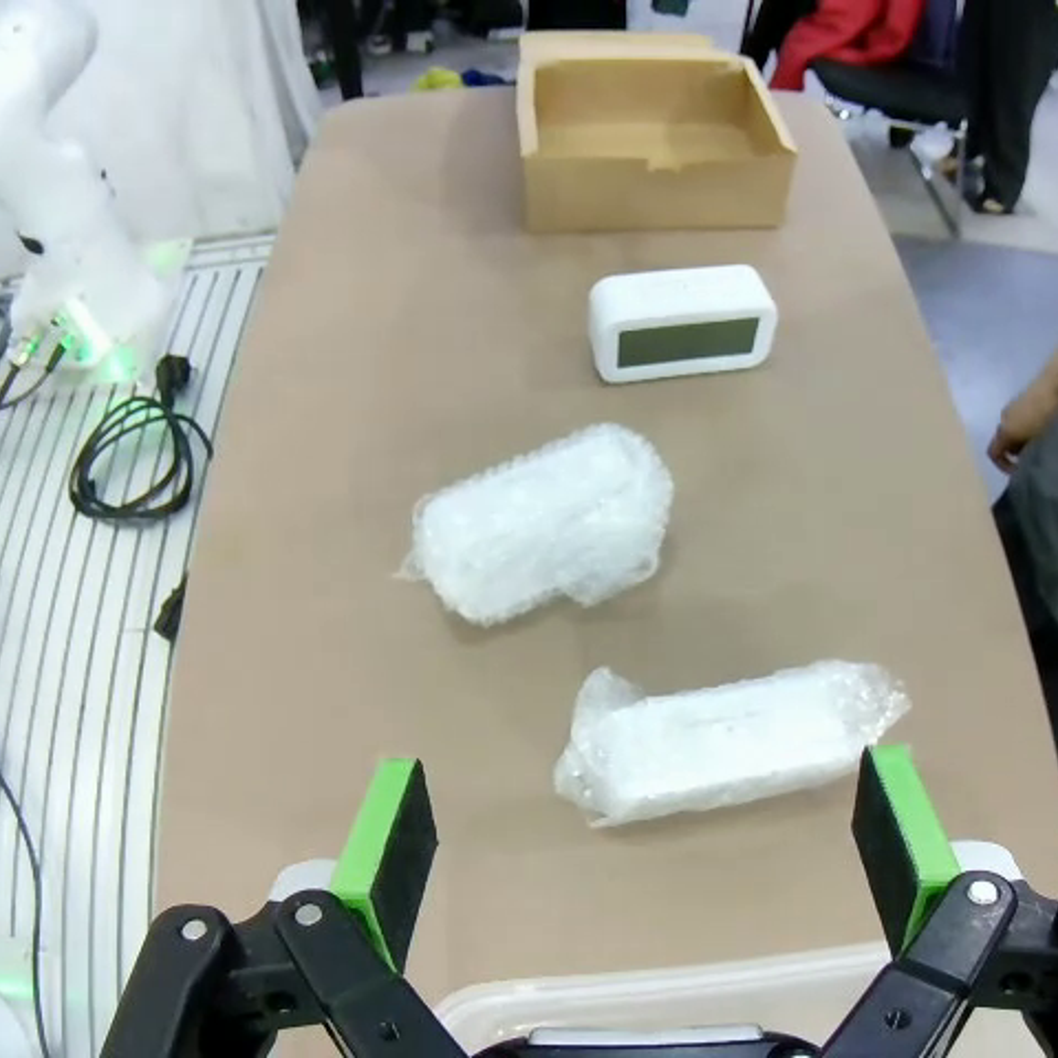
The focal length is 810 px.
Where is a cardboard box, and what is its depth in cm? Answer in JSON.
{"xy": [646, 131], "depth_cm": 78.4}
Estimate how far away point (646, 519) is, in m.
0.474
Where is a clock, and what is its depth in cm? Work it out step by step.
Location: (682, 320)
Edges: (589, 331), (778, 312)
Apparent span = √((778 − 589)² + (331 − 312)²) = 190 px
True span ≈ 14.1 cm
Depth = focal length × true span ÷ apparent span = 810 × 14.1 ÷ 190 = 60.1 cm
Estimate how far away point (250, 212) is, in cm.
181.9
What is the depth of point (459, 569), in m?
0.451
